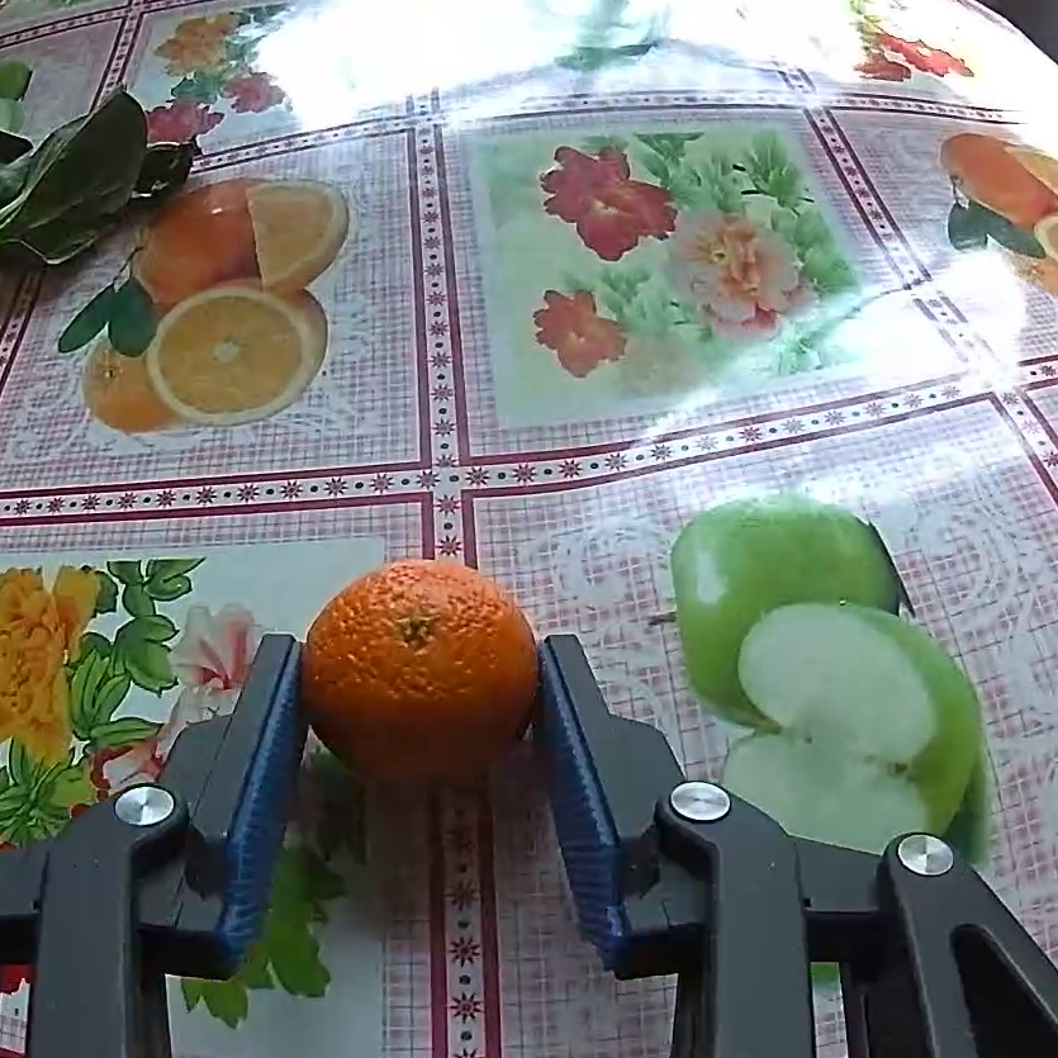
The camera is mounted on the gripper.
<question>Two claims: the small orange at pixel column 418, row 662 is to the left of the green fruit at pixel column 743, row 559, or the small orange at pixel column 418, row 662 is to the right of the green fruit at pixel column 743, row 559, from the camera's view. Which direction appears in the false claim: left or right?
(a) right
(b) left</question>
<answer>(a) right</answer>
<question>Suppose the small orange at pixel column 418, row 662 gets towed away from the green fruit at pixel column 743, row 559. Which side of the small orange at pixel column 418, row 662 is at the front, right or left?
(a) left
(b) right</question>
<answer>(a) left</answer>
